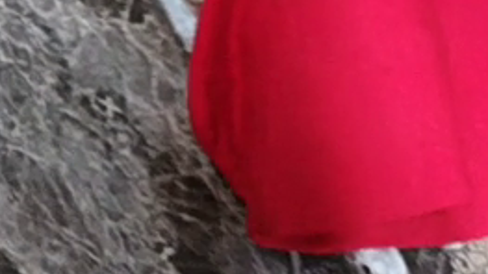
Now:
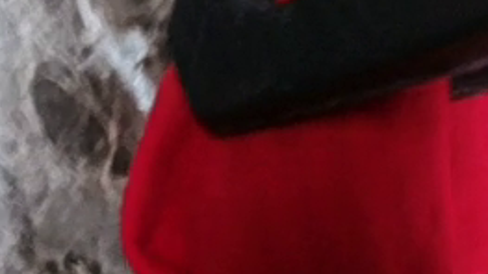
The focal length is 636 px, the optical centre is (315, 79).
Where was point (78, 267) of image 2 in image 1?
[106, 101]
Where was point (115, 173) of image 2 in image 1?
[133, 19]
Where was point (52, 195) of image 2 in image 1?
[83, 40]
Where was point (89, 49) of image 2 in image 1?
out of view
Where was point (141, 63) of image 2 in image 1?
out of view
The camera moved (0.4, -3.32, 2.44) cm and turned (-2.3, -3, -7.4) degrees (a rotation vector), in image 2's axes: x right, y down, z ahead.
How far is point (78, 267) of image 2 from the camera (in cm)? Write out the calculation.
Match in image 1: (106, 101)
Lens distortion: too large to triangulate
Depth ≈ 8.7 cm
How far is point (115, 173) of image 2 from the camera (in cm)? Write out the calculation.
Match in image 1: (133, 19)
Lens distortion: too large to triangulate
Depth ≈ 9.0 cm
